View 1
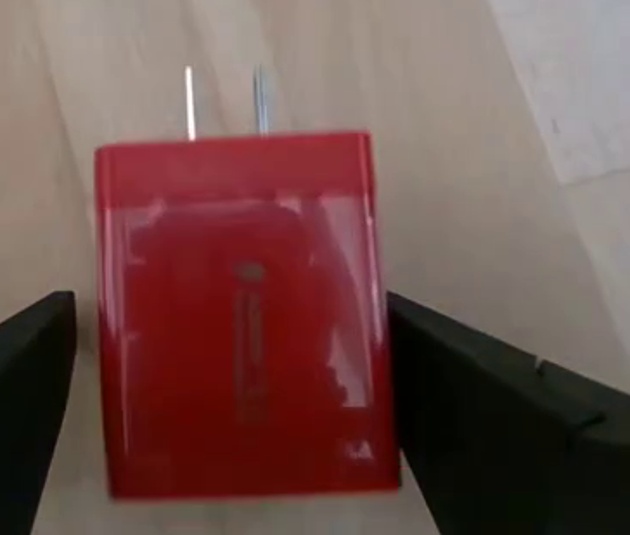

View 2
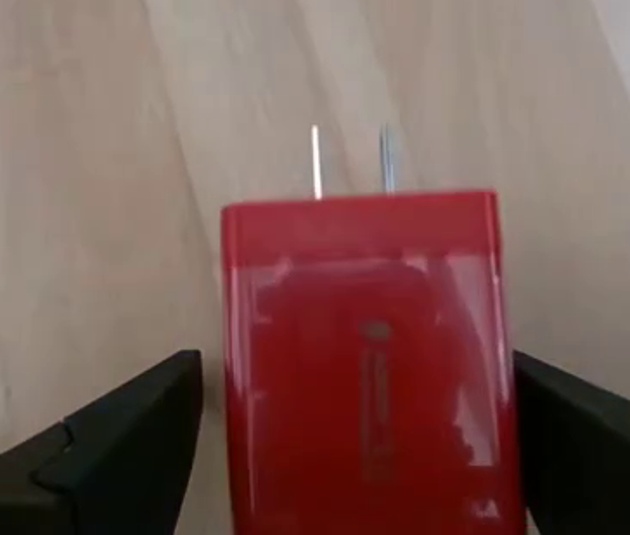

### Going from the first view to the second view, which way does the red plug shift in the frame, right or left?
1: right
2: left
1

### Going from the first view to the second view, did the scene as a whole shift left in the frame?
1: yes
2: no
2

